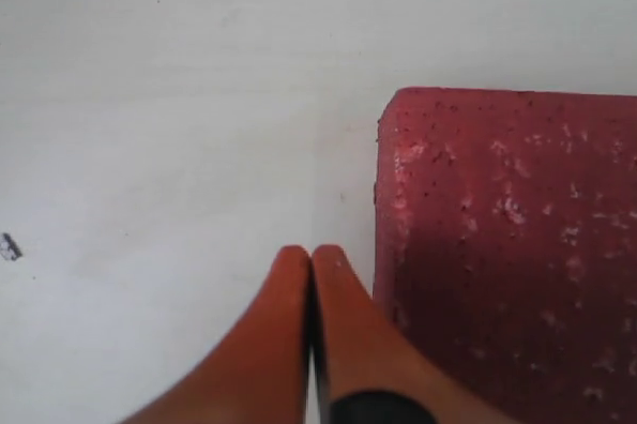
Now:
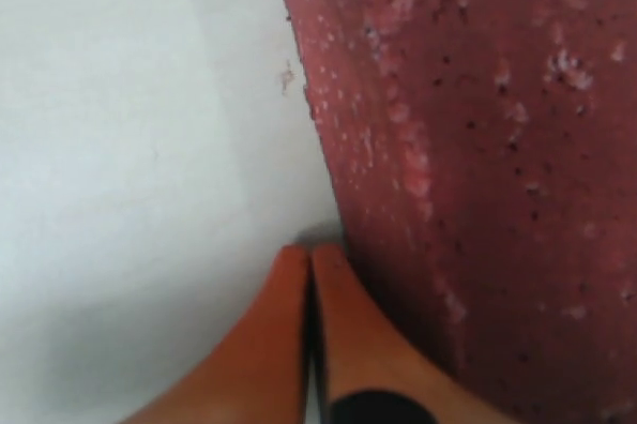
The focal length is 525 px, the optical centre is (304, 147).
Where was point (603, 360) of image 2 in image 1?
out of view
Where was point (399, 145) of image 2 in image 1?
moved
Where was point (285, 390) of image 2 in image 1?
on the gripper
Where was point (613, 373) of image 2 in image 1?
out of view
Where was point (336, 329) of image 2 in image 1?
on the gripper
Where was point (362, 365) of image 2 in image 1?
on the gripper
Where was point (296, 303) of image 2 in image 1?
on the gripper
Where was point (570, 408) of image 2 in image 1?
out of view
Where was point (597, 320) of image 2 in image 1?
out of view
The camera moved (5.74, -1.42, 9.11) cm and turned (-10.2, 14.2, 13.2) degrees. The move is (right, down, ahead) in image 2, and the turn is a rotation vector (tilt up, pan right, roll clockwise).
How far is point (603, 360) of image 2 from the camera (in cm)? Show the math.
Match in image 1: out of view, so can't triangulate
Depth by eye ≈ 9.0 cm
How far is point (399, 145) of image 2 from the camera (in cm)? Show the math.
Match in image 1: it moved, so can't triangulate
Depth by eye ≈ 8.5 cm
